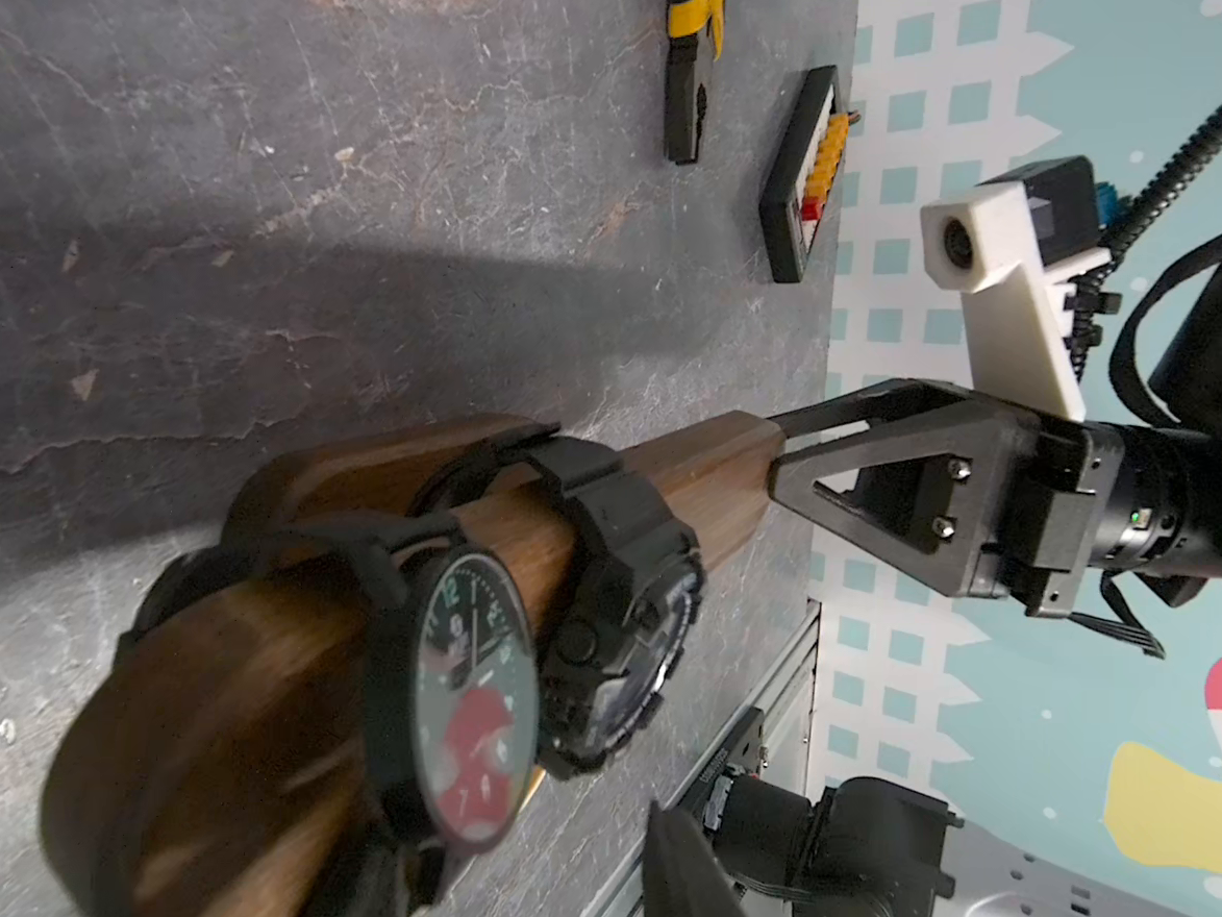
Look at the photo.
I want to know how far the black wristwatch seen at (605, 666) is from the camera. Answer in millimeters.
around 136 mm
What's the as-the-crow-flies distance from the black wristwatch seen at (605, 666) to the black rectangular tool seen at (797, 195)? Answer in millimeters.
around 429 mm
